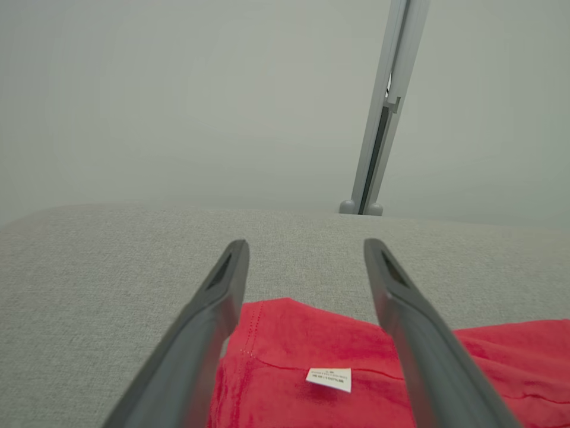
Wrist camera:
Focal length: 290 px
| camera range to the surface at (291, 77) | 63.1 centimeters |
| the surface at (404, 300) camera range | 7.3 centimeters |
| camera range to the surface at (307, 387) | 17.8 centimeters |
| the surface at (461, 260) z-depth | 33.4 centimeters |
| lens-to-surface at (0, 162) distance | 73.7 centimeters |
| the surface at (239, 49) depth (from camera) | 61.1 centimeters |
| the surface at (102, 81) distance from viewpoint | 64.7 centimeters |
